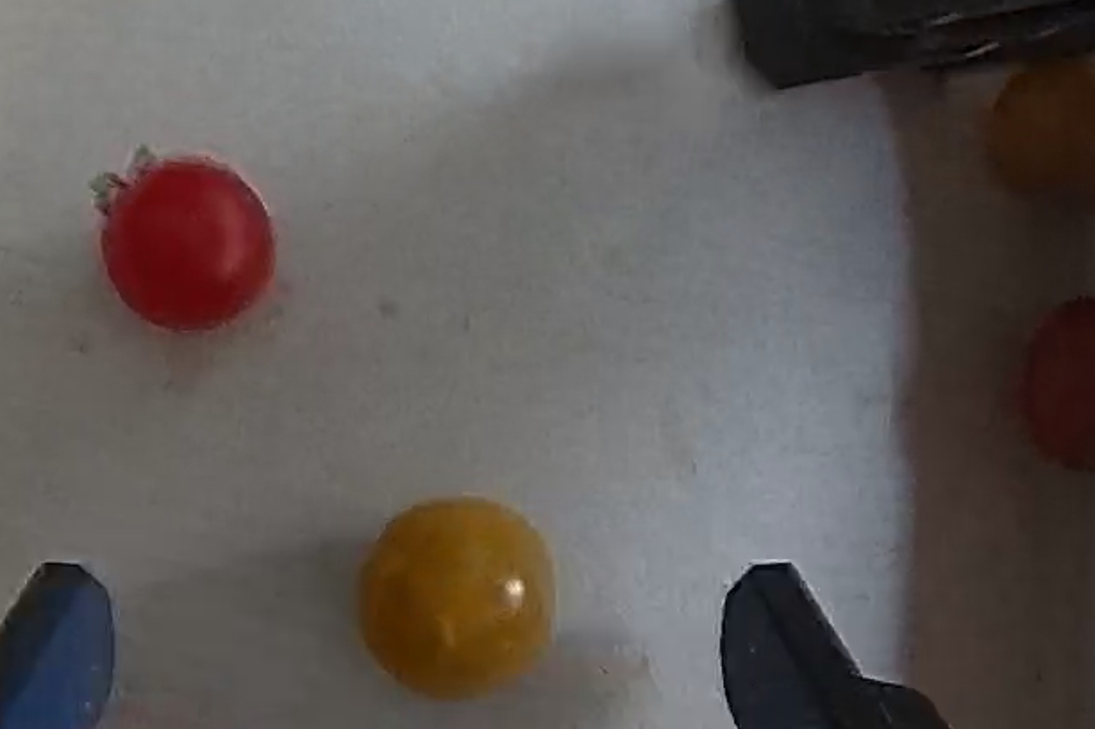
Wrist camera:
**Question:** If objects are stored in an array ordered by image column, with index 0 at the left, which gets index 0: the yellow tomato at column 1058, row 129 or the red cherry tomato at column 188, row 242?
**Answer:** the red cherry tomato

**Question:** Scanning the image like a line of Arabic text, which would you come to first, the red cherry tomato at column 188, row 242 or the yellow tomato at column 1058, row 129?
**Answer:** the yellow tomato

